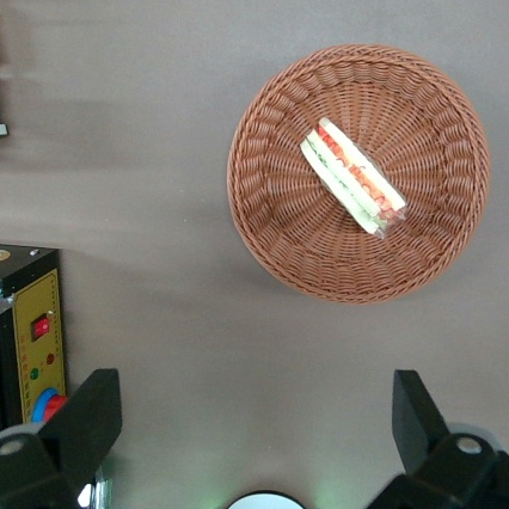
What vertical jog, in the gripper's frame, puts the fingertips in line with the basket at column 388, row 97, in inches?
For the arm to point straight at the basket at column 388, row 97, its up/down shift in the gripper frame is 5.5in up.
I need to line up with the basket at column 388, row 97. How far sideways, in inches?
The side offset from the fingertips to the basket at column 388, row 97 works out to 4.9in right.
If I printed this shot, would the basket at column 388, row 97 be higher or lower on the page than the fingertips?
The basket at column 388, row 97 is higher in the shot.
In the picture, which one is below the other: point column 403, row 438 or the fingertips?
In the picture, point column 403, row 438 is below the fingertips.
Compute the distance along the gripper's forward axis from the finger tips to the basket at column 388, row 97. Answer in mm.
Projected onto the approach axis, the distance from the fingertips to the basket at column 388, row 97 comes to 402mm.
